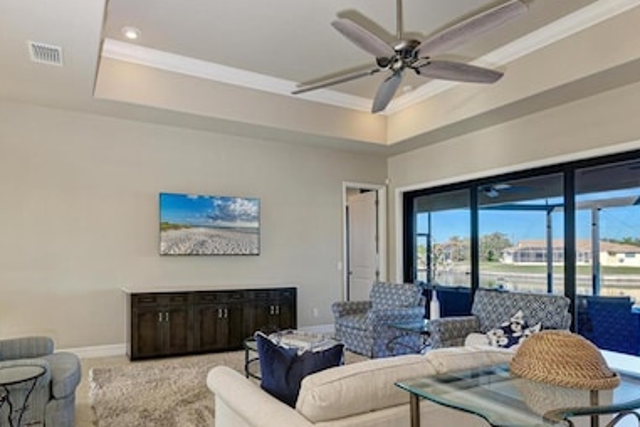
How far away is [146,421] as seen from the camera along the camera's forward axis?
2.77m

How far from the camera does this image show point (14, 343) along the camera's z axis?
2.72 meters

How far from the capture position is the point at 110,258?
4671 millimetres

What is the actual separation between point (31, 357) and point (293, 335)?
233 cm

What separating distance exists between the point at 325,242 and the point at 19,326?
14.2 feet

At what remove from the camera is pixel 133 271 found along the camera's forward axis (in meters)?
4.81

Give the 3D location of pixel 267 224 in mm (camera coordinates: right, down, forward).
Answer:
(-840, 191, 5967)

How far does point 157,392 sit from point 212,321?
1.55 m

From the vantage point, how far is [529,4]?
4.25 meters

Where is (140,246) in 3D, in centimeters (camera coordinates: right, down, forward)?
(-236, 43, 489)

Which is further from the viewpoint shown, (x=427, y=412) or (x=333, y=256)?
(x=333, y=256)

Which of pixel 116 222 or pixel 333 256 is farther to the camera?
pixel 333 256

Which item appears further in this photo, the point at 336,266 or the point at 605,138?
the point at 336,266

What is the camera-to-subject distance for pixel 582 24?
4.51 metres

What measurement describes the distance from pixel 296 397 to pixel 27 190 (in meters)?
4.27

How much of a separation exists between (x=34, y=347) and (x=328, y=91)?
4.68 metres

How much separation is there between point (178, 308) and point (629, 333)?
4847 mm

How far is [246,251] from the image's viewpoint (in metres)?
5.68

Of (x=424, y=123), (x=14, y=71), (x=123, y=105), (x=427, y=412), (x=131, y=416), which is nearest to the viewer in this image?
(x=427, y=412)

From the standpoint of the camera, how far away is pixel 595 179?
5076mm

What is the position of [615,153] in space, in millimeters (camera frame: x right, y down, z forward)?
(2917, -555, 4879)

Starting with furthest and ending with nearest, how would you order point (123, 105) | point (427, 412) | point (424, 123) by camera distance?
point (424, 123)
point (123, 105)
point (427, 412)

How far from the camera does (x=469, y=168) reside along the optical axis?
6147 mm
